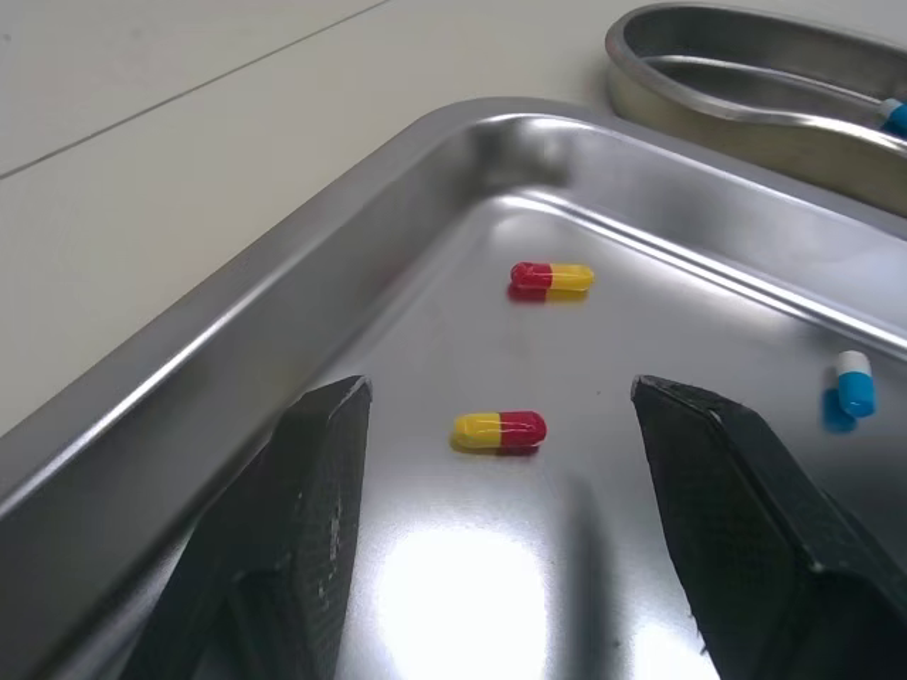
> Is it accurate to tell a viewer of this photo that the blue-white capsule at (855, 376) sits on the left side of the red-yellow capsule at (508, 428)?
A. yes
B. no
B
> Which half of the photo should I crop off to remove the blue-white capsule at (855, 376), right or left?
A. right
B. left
A
